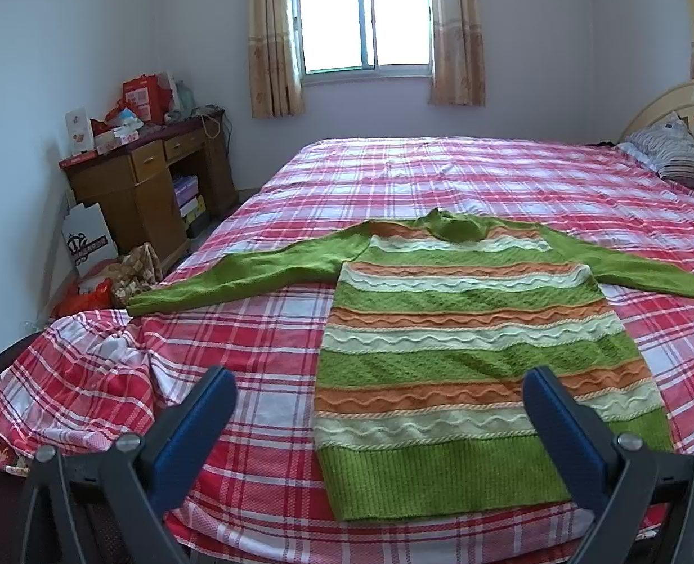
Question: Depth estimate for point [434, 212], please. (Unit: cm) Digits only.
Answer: 63.3

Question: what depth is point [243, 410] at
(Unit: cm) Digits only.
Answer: 33.8

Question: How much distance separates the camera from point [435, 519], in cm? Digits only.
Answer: 23.8

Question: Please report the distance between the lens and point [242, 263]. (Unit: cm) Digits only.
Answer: 53.4

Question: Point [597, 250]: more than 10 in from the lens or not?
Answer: Yes.

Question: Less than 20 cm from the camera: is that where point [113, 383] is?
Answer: No.

